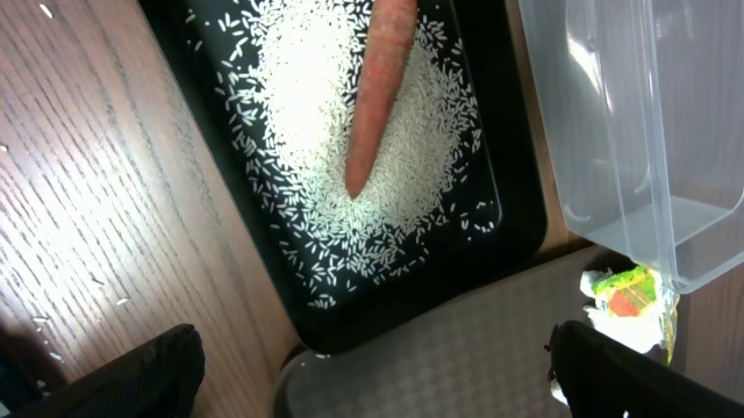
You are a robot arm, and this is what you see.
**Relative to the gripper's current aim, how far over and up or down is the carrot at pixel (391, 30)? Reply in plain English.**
The planar move that aligns the end effector with the carrot is 0.9 cm to the right and 7.0 cm up.

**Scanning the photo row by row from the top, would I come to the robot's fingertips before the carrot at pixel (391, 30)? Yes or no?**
No.

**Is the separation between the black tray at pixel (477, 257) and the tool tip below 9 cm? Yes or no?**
No

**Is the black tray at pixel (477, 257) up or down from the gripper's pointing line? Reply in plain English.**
In gripper coordinates, pointing straight at the black tray at pixel (477, 257) requires the gripper to move down.

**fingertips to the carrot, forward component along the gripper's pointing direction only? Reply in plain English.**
Along the gripper's pointing direction, the carrot lies ahead of the fingertips by 16.7 cm.

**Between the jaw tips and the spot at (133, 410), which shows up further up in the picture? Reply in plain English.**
The jaw tips are further up in the picture.

